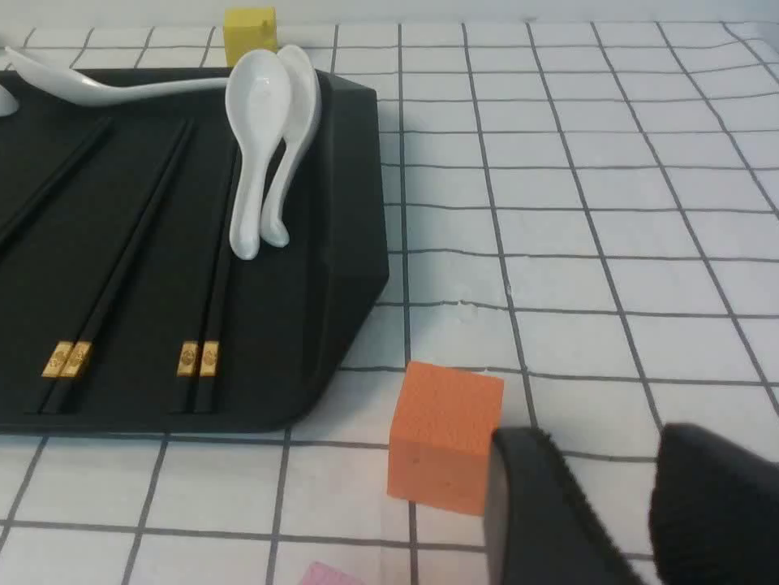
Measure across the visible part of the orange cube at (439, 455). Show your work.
Real size ≈ 4.7 cm
Edges: (430, 506), (455, 369)
Size in pixels = √((455 − 430)² + (506 − 369)²) = 139 px
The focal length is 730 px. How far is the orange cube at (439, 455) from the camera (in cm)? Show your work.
Depth = focal length × real size ÷ size in pixels = 730 × 4.7 ÷ 139 = 24.7 cm
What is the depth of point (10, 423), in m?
0.276
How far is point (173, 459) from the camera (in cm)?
26.9
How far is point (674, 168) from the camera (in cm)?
39.1
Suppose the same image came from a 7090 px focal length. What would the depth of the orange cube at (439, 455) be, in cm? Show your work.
Depth = focal length × real size ÷ size in pixels = 7090 × 4.7 ÷ 139 = 239.7 cm
